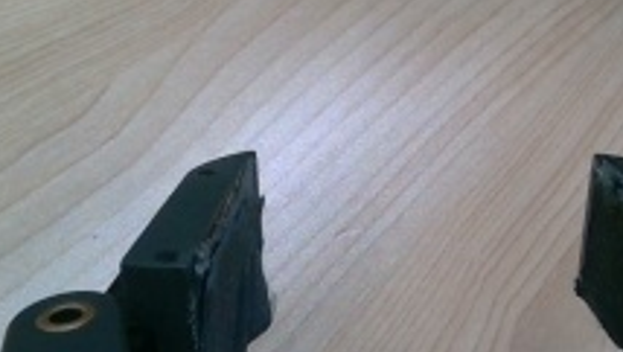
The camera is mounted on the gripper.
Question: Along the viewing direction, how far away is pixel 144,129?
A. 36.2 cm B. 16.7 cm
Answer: B. 16.7 cm

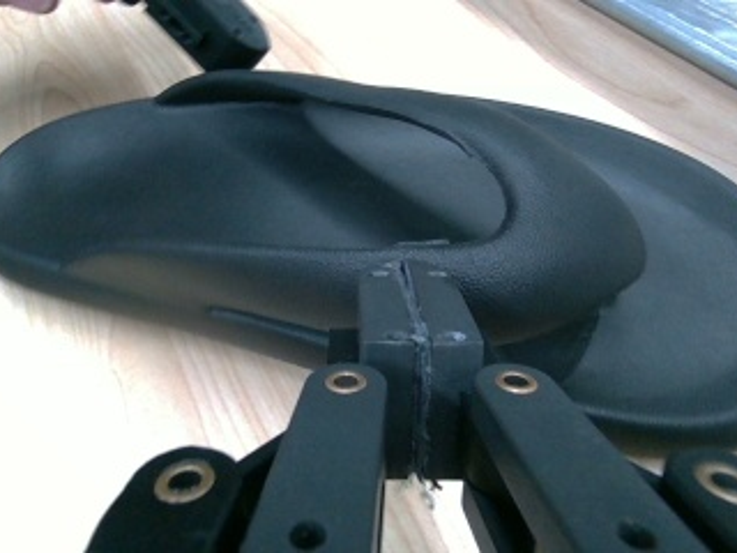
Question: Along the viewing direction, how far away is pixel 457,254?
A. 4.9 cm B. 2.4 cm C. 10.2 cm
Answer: C. 10.2 cm

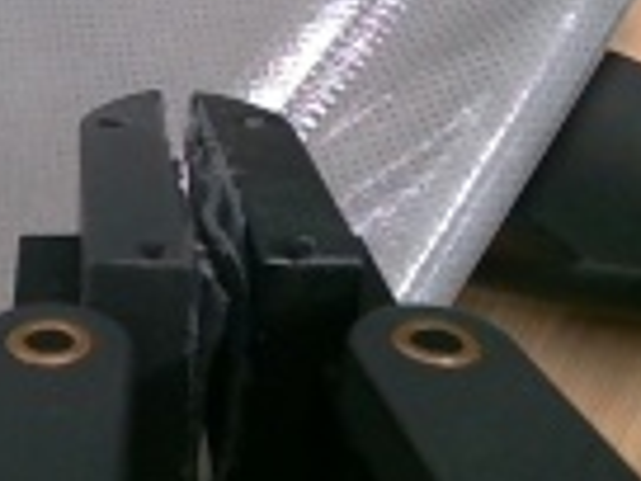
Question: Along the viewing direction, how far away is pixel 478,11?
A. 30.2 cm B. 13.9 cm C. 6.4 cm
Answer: B. 13.9 cm

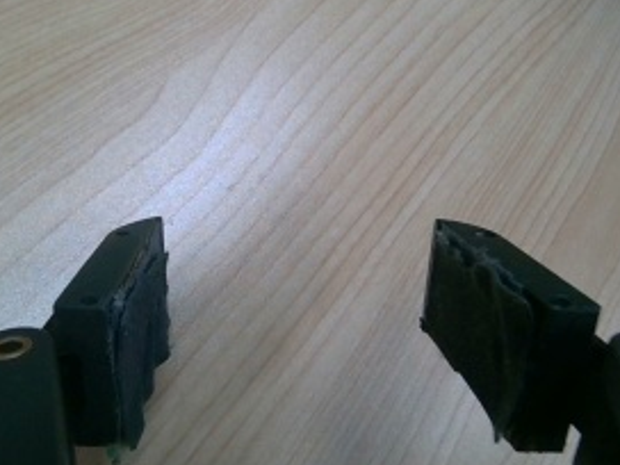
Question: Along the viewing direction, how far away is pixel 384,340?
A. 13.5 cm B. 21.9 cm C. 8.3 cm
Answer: A. 13.5 cm

